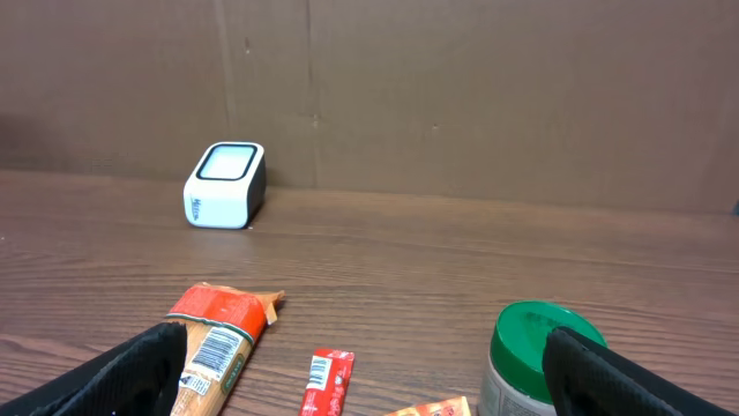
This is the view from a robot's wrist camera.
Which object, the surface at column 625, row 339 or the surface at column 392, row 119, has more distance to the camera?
the surface at column 392, row 119

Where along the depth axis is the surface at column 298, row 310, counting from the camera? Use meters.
around 0.372 m

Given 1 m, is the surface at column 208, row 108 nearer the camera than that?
yes

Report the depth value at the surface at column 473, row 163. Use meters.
around 0.587 m

